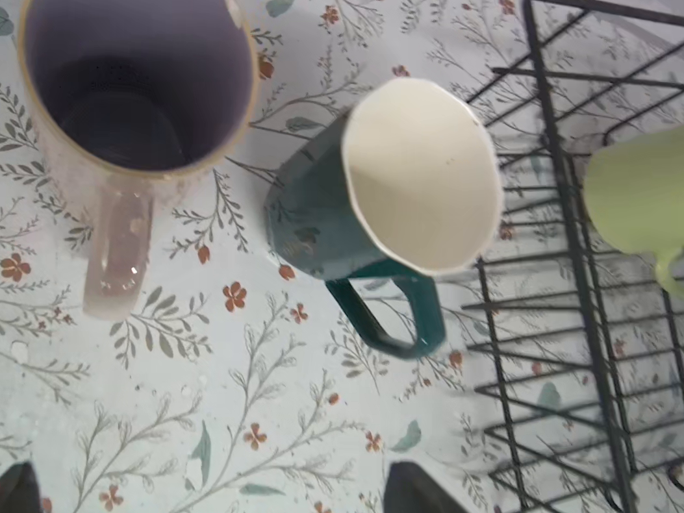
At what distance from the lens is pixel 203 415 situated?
9.75 inches

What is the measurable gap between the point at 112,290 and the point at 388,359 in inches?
8.49

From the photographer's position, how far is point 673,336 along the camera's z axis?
19.14 inches

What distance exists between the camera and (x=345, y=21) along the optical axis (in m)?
0.342

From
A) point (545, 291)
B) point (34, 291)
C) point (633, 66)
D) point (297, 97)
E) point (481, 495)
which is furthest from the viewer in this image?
point (633, 66)

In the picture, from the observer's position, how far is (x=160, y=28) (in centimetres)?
17.9

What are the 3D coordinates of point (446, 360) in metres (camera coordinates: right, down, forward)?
(0.069, 0.070, 0.351)

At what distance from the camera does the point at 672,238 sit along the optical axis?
15.24 inches

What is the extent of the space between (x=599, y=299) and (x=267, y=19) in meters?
0.351

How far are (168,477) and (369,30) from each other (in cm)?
32.8

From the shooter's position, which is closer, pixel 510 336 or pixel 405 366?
pixel 405 366

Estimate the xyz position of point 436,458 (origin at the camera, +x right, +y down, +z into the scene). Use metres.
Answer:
(0.059, 0.130, 0.335)

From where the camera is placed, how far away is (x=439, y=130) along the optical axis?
0.750ft

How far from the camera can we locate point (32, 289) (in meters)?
0.202

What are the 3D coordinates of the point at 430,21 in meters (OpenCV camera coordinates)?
(0.068, -0.182, 0.388)

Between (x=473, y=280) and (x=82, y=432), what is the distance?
0.962ft

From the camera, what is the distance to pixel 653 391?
1.503ft

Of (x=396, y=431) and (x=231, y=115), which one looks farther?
(x=396, y=431)

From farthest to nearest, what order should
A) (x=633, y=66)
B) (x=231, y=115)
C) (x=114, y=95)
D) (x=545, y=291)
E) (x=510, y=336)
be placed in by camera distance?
1. (x=633, y=66)
2. (x=545, y=291)
3. (x=510, y=336)
4. (x=114, y=95)
5. (x=231, y=115)

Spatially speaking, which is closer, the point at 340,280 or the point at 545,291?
the point at 340,280

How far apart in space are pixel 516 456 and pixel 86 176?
33.5 centimetres

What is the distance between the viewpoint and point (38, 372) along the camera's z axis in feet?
0.657

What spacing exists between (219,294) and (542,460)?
278mm
